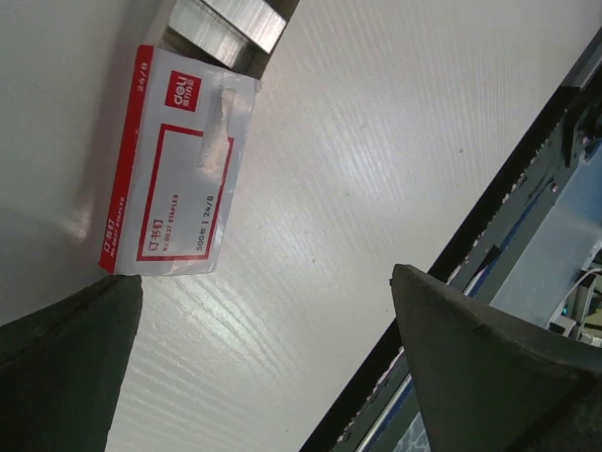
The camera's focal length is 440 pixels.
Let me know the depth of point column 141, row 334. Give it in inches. Somewhere near 6.3 in.
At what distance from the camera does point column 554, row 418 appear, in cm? It's about 6.8 cm away.
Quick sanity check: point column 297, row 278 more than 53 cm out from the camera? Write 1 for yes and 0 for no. 0
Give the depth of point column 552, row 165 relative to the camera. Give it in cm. The camera is 45.0 cm from point column 552, row 165.
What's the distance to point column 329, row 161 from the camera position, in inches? Close to 8.0 in.
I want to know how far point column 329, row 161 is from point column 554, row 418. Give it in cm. ~15.0 cm
